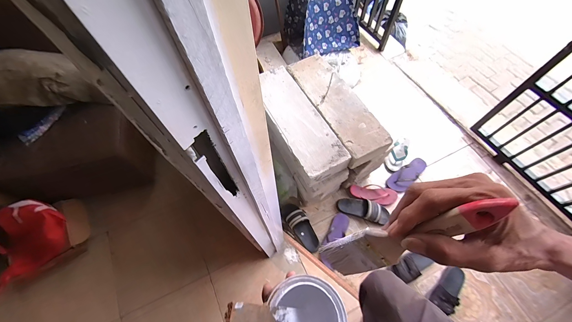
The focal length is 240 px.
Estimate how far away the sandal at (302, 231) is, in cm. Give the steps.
Edges: (286, 203), (311, 253)
Physical size across the view ~ 27.7 cm
Size in pixels = sqrt((311 - 286)**2 + (253 - 203)**2) = 56 px
Distance = focal length * physical size / size in pixels = 240 * 27.7 / 56 = 118.7 cm
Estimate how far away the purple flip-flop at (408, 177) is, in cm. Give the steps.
Edges: (391, 189), (422, 159)
Physical size across the view ~ 23.4 cm
Size in pixels = sqrt((422 - 391)**2 + (189 - 159)**2) = 43 px
Distance = focal length * physical size / size in pixels = 240 * 23.4 / 43 = 130.6 cm
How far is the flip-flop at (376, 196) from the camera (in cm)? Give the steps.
Edges: (350, 186), (396, 200)
Physical size across the view ~ 26.0 cm
Size in pixels = sqrt((396 - 350)**2 + (200 - 186)**2) = 48 px
Distance = focal length * physical size / size in pixels = 240 * 26.0 / 48 = 130.0 cm
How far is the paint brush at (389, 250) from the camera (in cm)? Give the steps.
Edges: (319, 257), (519, 204)
Physical size across the view ~ 19.1 cm
Size in pixels = sqrt((519 - 319)**2 + (257 - 204)**2) = 207 px
Distance = focal length * physical size / size in pixels = 240 * 19.1 / 207 = 22.1 cm
